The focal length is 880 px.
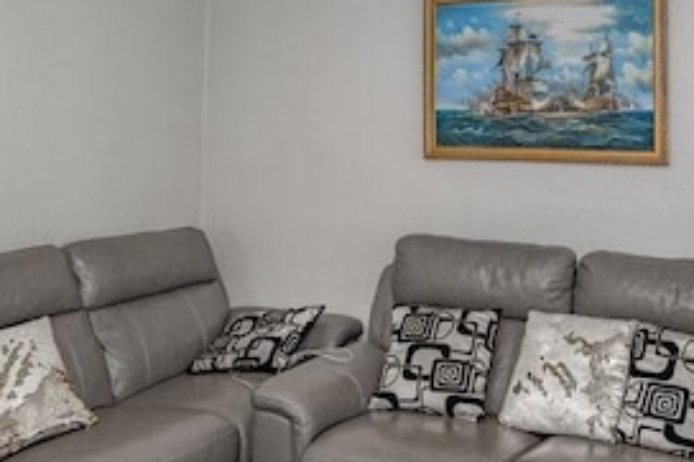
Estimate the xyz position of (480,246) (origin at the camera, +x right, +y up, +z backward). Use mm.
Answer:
(547, -60, -3549)

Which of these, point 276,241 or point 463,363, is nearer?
point 463,363

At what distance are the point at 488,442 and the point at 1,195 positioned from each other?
2.12 meters

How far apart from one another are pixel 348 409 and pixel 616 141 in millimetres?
1509

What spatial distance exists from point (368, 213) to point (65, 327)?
56.7 inches

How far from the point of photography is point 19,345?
306cm

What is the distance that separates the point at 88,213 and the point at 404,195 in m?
1.41

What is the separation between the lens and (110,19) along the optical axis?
13.0ft

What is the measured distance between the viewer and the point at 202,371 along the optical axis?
3.75 metres

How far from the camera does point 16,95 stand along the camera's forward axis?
11.8ft

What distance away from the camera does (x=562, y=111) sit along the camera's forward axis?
3605mm

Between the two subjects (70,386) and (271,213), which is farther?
(271,213)

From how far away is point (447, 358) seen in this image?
331 cm

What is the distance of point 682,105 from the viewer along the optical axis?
11.2ft

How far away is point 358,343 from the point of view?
12.4 ft

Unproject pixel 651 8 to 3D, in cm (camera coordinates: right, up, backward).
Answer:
(121, 88, -341)

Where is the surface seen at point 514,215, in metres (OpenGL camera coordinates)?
(0.72, 0.07, -3.77)

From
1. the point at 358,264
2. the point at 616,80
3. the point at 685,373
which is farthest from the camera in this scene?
the point at 358,264

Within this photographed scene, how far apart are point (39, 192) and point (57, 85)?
18.1 inches

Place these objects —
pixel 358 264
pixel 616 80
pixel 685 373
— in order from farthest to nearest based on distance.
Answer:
1. pixel 358 264
2. pixel 616 80
3. pixel 685 373

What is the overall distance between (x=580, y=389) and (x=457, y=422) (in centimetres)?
46

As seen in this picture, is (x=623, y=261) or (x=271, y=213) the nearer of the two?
(x=623, y=261)

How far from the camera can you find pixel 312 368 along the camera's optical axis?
332 centimetres
